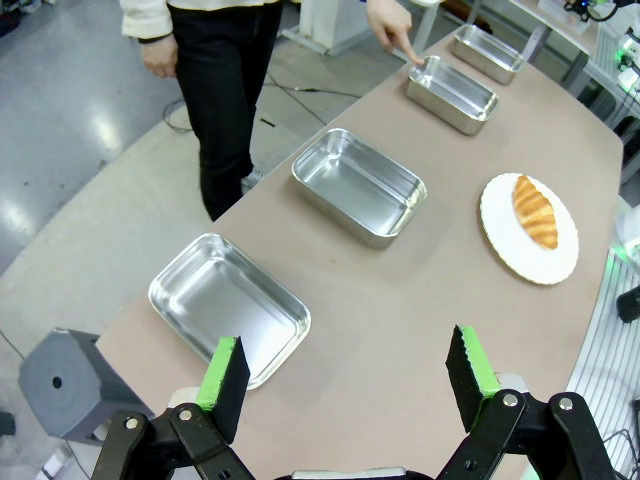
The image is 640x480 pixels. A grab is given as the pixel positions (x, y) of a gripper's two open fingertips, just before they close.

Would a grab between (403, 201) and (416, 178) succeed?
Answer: No

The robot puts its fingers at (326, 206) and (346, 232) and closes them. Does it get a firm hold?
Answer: No

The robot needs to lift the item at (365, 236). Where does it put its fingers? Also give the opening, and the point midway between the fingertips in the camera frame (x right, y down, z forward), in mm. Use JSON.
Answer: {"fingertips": [[386, 215], [410, 241]], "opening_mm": 55, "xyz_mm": [119, -26, 537]}

